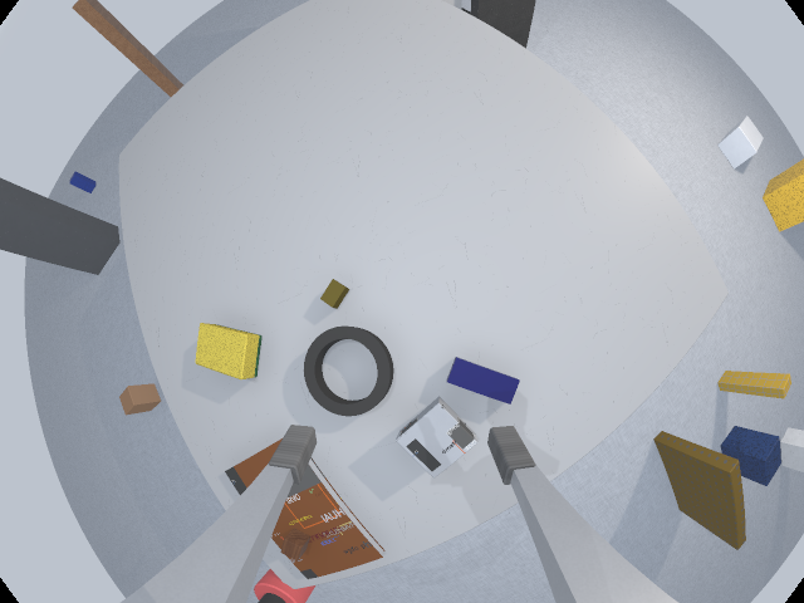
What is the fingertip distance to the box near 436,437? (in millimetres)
220 millimetres

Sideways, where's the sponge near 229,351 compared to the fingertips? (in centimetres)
left by 22.4 centimetres

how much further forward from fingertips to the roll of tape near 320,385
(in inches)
9.0 inches

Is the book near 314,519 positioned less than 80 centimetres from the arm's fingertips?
yes

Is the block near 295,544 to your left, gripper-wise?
yes

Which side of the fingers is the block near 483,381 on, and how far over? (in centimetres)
right by 8.8 centimetres

